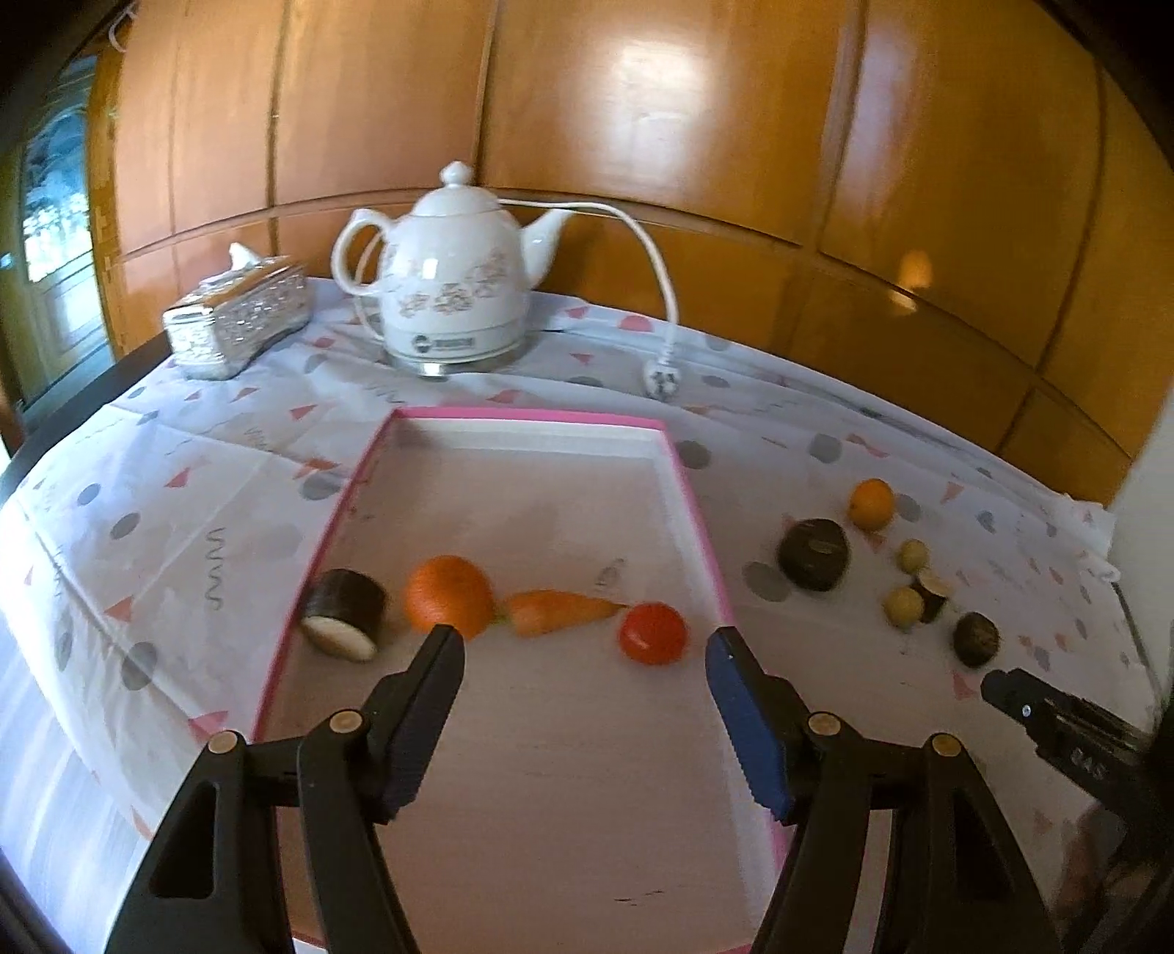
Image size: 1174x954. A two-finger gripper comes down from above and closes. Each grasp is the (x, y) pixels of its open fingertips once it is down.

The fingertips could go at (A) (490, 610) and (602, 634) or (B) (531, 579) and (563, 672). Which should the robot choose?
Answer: B

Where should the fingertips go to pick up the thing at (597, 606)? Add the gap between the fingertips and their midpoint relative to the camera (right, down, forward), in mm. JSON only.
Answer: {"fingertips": [[556, 587], [576, 655]], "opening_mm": 39, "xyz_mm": [-8, 51, 205]}

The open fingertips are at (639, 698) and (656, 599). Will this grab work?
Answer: Yes

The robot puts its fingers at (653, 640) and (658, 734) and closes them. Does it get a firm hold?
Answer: No

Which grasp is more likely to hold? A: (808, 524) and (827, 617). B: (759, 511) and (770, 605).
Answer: A

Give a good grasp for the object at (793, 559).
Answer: [[767, 532], [848, 595]]

